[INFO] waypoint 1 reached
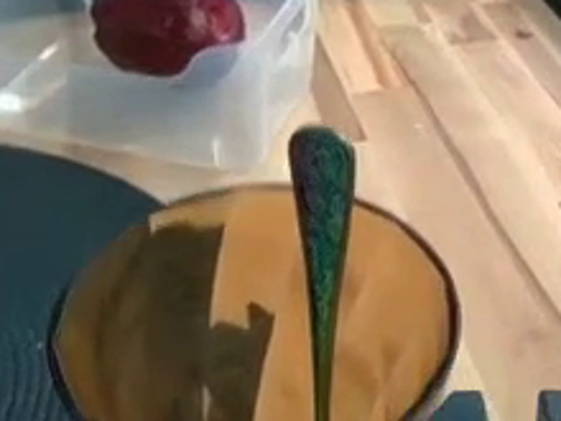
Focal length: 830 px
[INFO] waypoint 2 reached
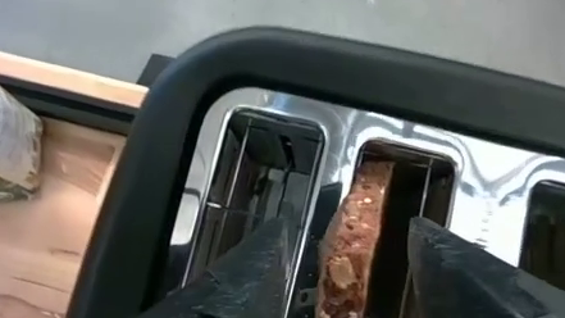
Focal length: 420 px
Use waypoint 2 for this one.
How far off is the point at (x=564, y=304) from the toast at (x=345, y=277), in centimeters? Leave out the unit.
7.1
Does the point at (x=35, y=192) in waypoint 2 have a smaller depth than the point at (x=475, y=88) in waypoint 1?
Yes.
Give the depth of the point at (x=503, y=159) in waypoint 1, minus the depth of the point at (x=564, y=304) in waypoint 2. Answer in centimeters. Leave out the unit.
43.2
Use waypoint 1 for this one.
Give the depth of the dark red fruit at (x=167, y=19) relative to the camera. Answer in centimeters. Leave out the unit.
51.0
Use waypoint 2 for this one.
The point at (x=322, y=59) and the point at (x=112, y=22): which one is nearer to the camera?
point at (x=322, y=59)
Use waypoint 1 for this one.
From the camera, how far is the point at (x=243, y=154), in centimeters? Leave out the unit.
48.6
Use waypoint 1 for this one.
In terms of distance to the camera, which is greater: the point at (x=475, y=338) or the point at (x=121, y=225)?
point at (x=121, y=225)
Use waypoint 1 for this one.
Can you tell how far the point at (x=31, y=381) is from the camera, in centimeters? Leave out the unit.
38.3
